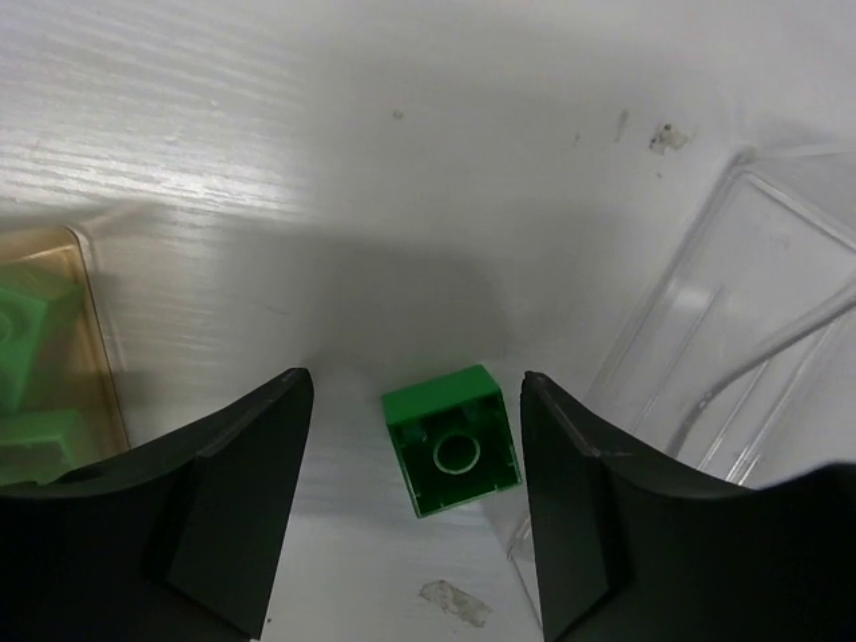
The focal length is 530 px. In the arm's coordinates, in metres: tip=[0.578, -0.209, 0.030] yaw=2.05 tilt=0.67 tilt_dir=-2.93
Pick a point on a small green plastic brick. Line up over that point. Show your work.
Small green plastic brick: at (451, 439)
Going straight down, the gripper lands at: (406, 384)
Error right in the picture ~ 0.011 m
Error up in the picture ~ -0.012 m
Picture right, in the arm's axes = (cos(yaw), sin(yaw)) = (cos(2.05), sin(2.05)) = (-0.461, 0.887)
Picture up, in the arm's axes = (-sin(yaw), cos(yaw)) = (-0.887, -0.461)
Move = error right * picture right + error up * picture up = 0.011 * (-0.461, 0.887) + (-0.012) * (-0.887, -0.461) = (0.006, 0.015) m
Goal = tip + move = (0.578, -0.209) + (0.006, 0.015) = (0.584, -0.194) m
Distance to move = sqrt(0.006**2 + 0.015**2) = 0.016 m
Lined up to begin with (within 0.02 m)? 0.016 < 0.02, so yes
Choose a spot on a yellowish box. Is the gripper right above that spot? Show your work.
Yellowish box: at (100, 348)
Going straight down, the gripper lands at: (406, 384)
Error right in the picture ~ -0.082 m
Error up in the picture ~ 0.012 m
Picture right, in the arm's axes = (cos(yaw), sin(yaw)) = (cos(2.05), sin(2.05)) = (-0.461, 0.887)
Picture up, in the arm's axes = (-sin(yaw), cos(yaw)) = (-0.887, -0.461)
Move = error right * picture right + error up * picture up = -0.082 * (-0.461, 0.887) + 0.012 * (-0.887, -0.461) = (0.027, -0.078) m
Goal = tip + move = (0.578, -0.209) + (0.027, -0.078) = (0.605, -0.287) m
Distance to move = sqrt(0.027**2 + (-0.078)**2) = 0.083 m
Lined up (within 0.02 m)? 0.083 >= 0.02, so no
